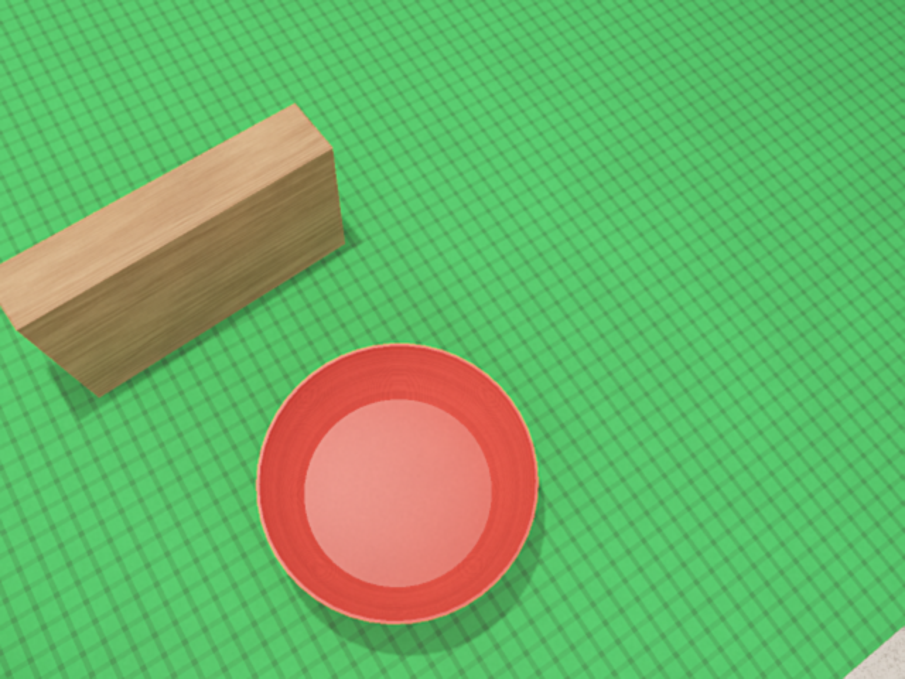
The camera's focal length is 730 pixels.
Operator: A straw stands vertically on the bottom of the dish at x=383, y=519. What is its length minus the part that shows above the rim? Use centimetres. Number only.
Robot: 4
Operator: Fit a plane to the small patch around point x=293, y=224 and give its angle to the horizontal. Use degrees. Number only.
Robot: 90
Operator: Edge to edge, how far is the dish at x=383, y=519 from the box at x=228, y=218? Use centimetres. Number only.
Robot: 7
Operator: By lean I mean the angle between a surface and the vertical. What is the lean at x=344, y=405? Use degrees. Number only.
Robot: 31
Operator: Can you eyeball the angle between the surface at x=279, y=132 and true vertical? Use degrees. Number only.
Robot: 90
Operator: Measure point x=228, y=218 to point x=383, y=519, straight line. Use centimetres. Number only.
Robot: 16
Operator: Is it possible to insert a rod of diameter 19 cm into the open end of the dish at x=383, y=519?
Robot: no
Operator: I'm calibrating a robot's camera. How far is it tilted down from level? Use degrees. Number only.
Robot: 68
